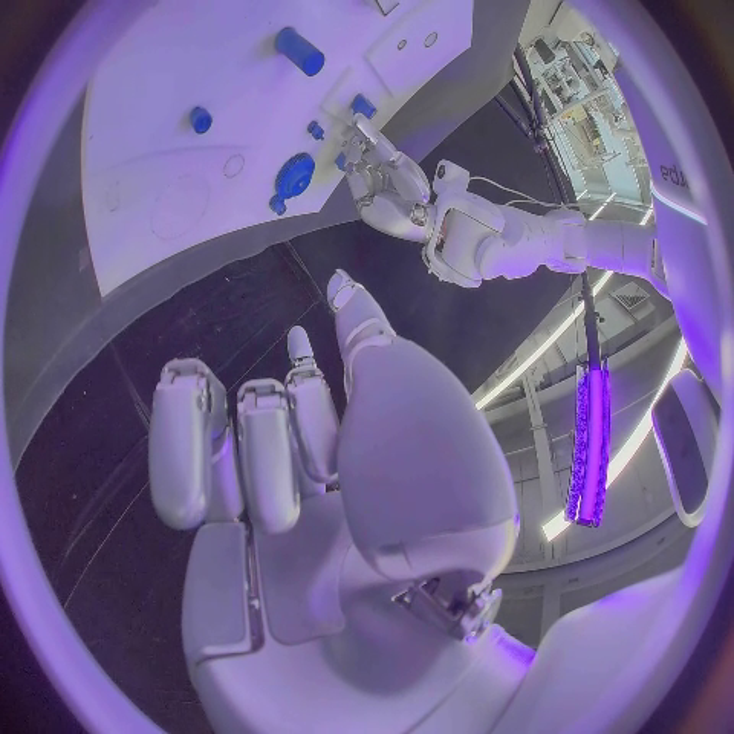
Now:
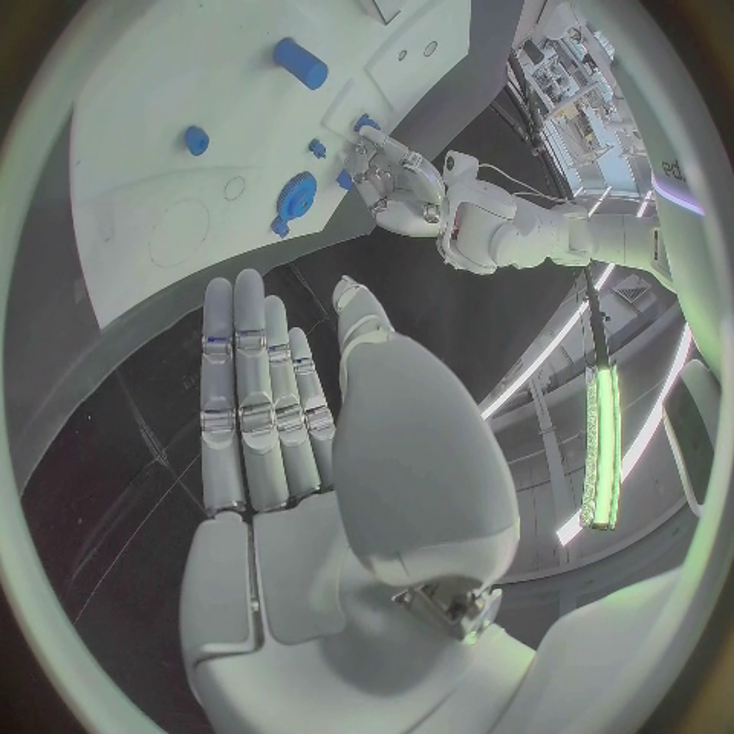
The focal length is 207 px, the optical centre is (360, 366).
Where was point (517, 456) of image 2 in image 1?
[506, 450]
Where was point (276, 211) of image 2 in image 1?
[274, 189]
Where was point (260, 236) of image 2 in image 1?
[258, 212]
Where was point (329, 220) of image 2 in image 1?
[326, 202]
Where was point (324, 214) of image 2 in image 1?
[322, 195]
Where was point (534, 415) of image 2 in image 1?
[526, 411]
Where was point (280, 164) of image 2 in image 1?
[279, 144]
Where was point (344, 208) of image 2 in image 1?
[342, 190]
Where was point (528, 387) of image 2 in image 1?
[521, 383]
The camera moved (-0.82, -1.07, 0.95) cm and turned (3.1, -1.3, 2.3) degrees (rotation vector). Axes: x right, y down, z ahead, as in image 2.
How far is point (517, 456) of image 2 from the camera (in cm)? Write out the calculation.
Match in image 1: (506, 450)
Lens distortion: too large to triangulate
Depth by eye ≈ 207.3 cm
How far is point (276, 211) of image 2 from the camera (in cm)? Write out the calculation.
Match in image 1: (274, 189)
Lens distortion: too large to triangulate
Depth by eye ≈ 23.7 cm
